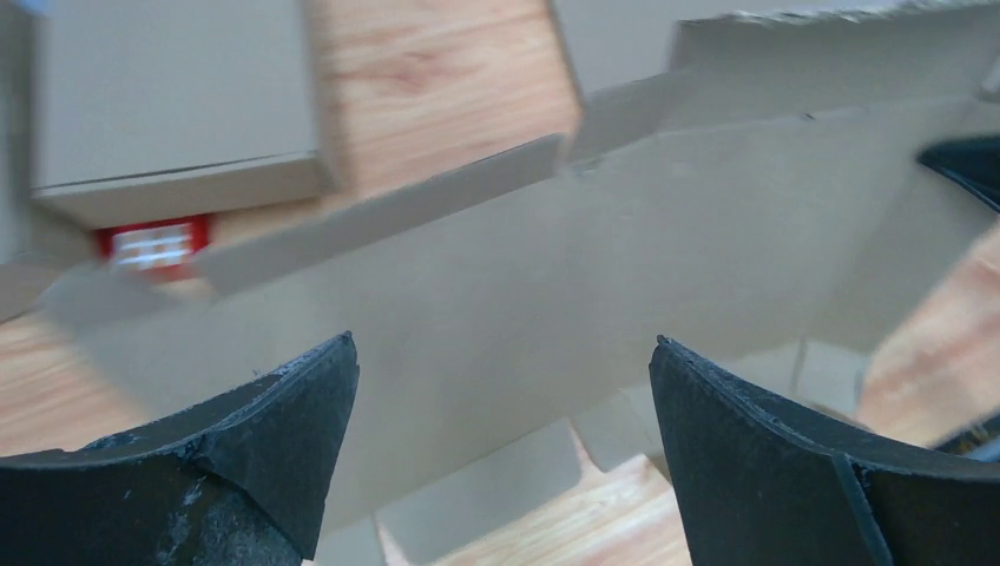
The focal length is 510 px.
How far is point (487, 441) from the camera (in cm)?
42.2
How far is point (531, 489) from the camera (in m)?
0.433
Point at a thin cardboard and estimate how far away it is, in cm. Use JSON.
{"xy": [178, 130], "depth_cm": 36.6}
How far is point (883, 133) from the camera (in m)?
0.303
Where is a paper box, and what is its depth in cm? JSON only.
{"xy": [785, 262], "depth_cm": 37.7}
